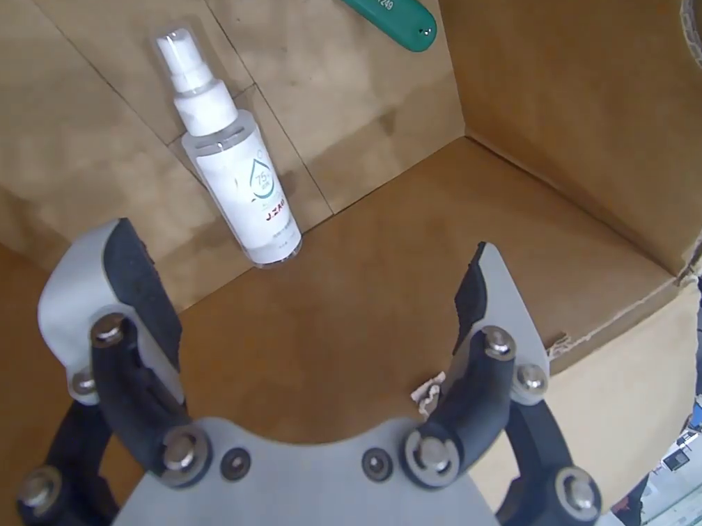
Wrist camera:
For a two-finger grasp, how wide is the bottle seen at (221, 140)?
Approximately 1.5 in
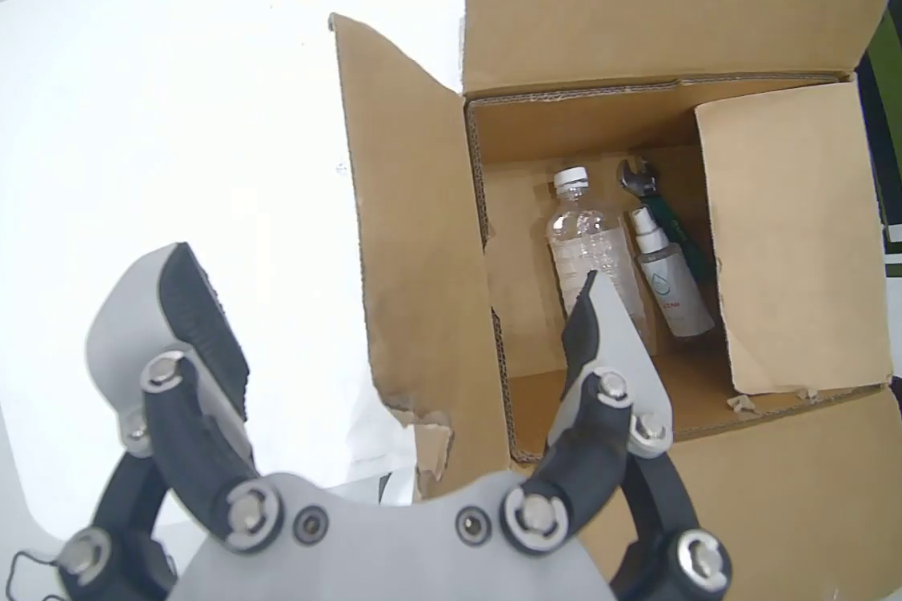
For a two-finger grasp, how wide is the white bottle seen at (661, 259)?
Approximately 1.5 in
